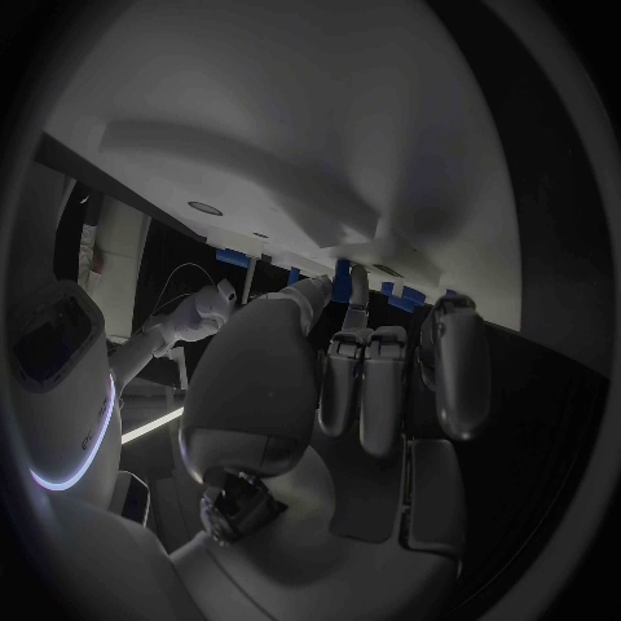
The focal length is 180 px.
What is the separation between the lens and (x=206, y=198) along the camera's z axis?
0.243ft

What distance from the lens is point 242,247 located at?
19.5 centimetres

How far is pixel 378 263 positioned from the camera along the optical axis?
0.402 ft

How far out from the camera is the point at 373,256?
11.0 cm

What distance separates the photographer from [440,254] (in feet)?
0.217

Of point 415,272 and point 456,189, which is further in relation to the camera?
point 415,272

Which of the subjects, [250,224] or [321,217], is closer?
[321,217]

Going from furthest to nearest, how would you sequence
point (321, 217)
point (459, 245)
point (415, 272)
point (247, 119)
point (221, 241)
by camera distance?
1. point (221, 241)
2. point (415, 272)
3. point (321, 217)
4. point (459, 245)
5. point (247, 119)

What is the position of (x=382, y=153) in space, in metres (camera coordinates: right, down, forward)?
(0.015, -0.027, 0.031)

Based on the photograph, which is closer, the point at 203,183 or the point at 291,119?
the point at 291,119

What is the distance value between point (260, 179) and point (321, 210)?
1.01 inches

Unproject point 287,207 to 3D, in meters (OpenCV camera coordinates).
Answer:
(-0.011, -0.035, 0.069)

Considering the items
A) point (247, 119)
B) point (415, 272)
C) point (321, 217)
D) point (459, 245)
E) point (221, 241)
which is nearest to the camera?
point (247, 119)

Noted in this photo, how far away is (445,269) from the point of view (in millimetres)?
83

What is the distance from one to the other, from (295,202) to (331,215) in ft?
0.050

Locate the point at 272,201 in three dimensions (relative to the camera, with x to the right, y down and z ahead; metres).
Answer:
(-0.017, -0.036, 0.066)

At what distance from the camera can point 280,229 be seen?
107 mm

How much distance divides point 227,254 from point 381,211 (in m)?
0.276

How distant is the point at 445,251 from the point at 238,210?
0.103 m

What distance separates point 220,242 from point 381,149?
199 millimetres

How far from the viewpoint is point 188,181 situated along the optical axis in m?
0.057

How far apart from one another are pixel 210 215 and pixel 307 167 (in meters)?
0.100

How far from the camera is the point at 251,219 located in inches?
3.83
